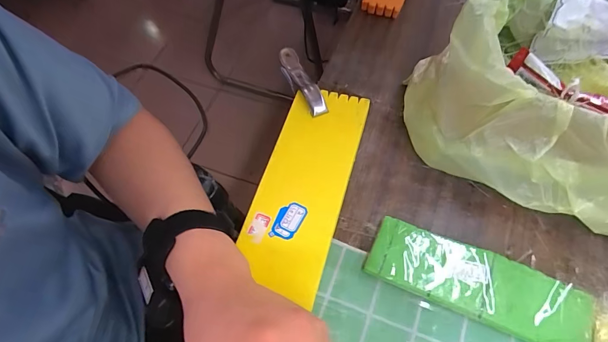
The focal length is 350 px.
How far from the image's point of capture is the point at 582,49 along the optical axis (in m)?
0.302

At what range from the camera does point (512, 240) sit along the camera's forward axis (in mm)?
317

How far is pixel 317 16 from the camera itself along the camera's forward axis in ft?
3.411

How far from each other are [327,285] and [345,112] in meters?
0.177

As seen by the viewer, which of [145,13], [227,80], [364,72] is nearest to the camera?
[364,72]

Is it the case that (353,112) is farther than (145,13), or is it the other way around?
(145,13)

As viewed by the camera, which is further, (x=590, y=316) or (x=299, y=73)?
(x=299, y=73)

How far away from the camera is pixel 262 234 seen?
0.318 metres

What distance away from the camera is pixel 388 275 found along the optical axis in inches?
11.69

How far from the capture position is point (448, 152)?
0.307 meters

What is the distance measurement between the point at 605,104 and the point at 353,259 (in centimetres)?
23.5

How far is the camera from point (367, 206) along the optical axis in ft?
1.116

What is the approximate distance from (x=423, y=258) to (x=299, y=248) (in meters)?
0.107

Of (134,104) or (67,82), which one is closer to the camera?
(67,82)

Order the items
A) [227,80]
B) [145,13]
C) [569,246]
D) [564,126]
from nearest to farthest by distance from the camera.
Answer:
[564,126], [569,246], [227,80], [145,13]

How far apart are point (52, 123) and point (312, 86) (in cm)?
23.7

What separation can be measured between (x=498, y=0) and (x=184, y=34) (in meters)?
1.381

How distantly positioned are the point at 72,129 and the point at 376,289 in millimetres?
283

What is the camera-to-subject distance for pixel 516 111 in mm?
275

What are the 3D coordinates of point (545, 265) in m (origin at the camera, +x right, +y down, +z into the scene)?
(0.216, 0.084, 0.308)

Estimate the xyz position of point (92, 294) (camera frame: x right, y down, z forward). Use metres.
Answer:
(-0.193, 0.113, 0.328)

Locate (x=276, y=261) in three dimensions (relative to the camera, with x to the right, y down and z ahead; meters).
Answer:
(-0.023, 0.079, 0.306)

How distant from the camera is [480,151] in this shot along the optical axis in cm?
29.6
